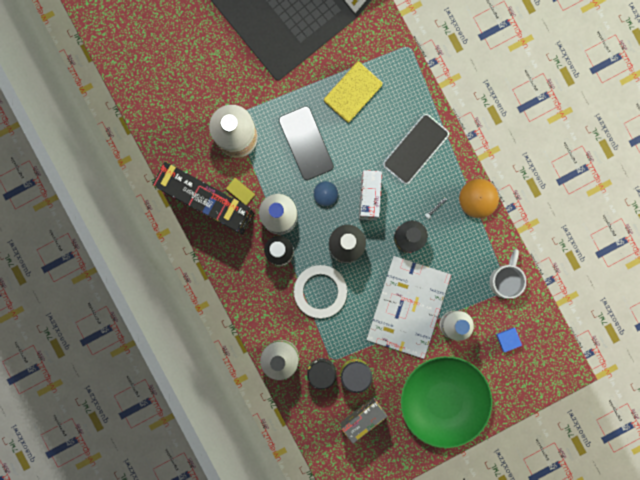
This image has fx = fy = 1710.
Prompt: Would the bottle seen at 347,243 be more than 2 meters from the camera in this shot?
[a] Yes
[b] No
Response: [a]

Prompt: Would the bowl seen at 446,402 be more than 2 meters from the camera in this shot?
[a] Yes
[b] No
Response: [a]

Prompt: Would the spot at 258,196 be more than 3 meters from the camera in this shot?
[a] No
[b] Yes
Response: [b]

